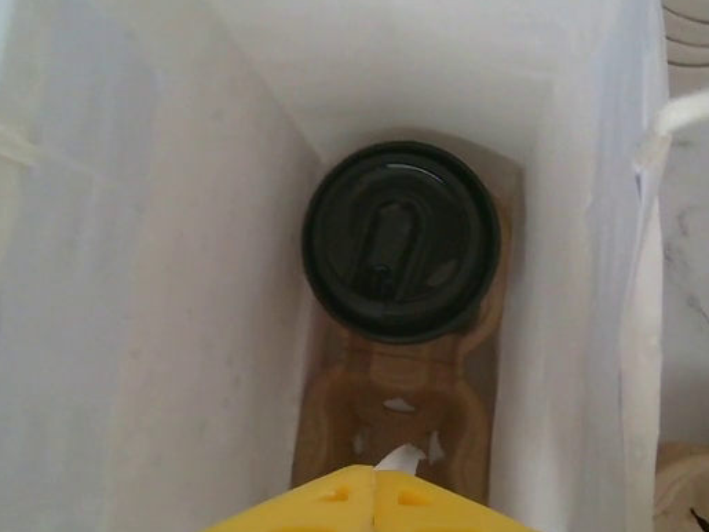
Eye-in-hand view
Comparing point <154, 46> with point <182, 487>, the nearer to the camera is point <154, 46>.
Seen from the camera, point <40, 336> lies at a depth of 12 cm.
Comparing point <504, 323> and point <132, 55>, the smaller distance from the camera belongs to point <132, 55>.
